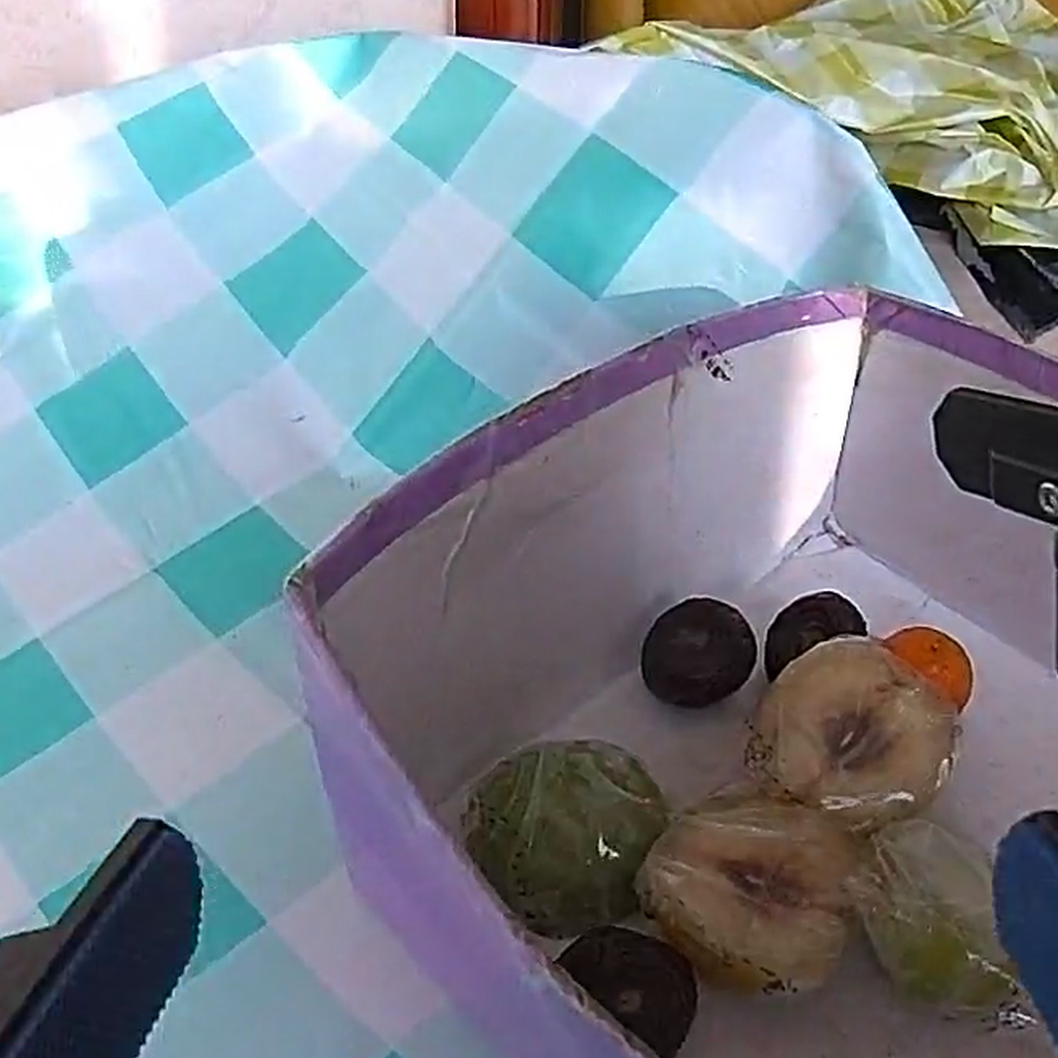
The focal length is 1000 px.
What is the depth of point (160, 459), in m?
0.41
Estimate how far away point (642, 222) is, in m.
0.38
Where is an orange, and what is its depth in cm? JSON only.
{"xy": [931, 653], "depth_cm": 31.7}
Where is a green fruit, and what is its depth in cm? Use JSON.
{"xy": [554, 821], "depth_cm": 26.4}
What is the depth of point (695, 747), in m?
0.32
